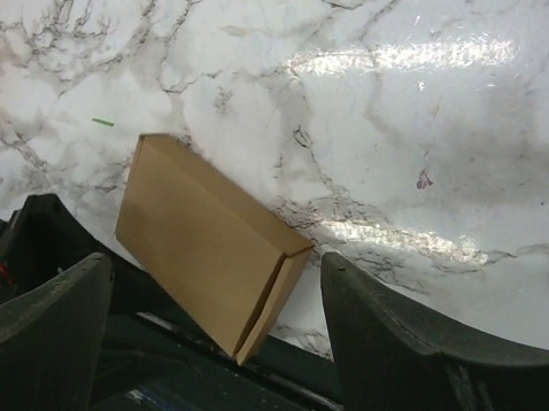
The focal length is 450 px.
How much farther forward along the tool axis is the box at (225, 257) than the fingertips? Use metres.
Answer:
0.061m along the approach axis.
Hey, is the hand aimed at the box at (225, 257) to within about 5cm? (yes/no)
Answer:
no
